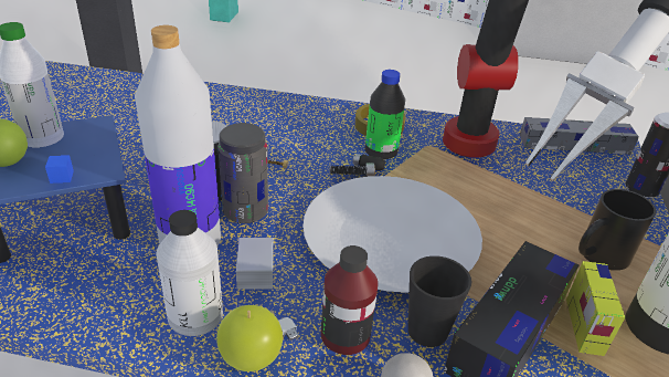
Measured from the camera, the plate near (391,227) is 89.0 centimetres away.
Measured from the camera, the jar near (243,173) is 82.2 centimetres away.
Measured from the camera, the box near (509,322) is 66.8 centimetres away.
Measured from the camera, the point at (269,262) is 77.0 centimetres away.
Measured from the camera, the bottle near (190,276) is 65.0 centimetres away.
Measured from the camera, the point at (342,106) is 119.1 centimetres away.
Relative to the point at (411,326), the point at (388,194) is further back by 22.9 centimetres.
